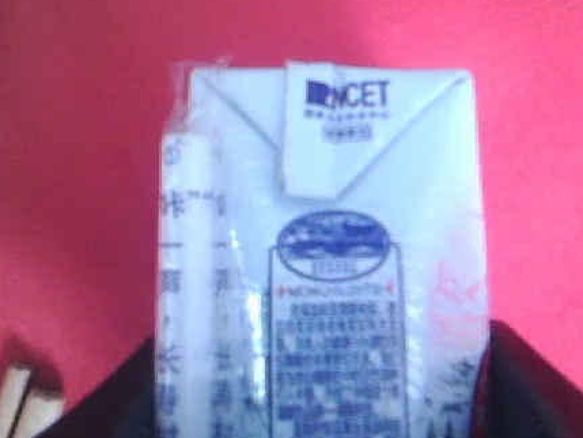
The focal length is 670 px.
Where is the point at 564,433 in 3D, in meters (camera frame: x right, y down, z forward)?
(0.033, 0.026, 0.080)

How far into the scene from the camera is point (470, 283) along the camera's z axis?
0.10 metres

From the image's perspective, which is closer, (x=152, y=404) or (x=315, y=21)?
(x=152, y=404)

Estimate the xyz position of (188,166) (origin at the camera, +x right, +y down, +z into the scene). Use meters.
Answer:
(-0.014, -0.007, 0.090)

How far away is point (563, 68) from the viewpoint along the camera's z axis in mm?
145

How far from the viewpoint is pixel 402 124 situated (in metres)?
0.10

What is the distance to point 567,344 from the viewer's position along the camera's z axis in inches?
5.63

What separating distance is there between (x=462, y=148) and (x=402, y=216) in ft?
0.04

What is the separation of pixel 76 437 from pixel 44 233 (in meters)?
0.06

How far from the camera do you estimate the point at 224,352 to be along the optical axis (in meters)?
0.09

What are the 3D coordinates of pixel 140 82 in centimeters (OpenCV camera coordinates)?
(-3.1, -2.8, 13.9)

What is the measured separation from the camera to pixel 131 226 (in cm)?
13.7

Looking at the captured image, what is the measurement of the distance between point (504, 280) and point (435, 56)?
0.05 metres

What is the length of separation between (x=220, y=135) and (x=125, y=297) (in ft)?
0.18

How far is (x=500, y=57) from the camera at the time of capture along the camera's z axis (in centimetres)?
14.4

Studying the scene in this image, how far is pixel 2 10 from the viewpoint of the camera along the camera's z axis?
0.451ft

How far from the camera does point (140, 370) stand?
0.321 ft

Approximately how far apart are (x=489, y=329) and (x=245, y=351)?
3.9 centimetres

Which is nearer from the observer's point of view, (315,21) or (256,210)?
(256,210)

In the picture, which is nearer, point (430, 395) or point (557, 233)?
point (430, 395)

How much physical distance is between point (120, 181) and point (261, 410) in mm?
64
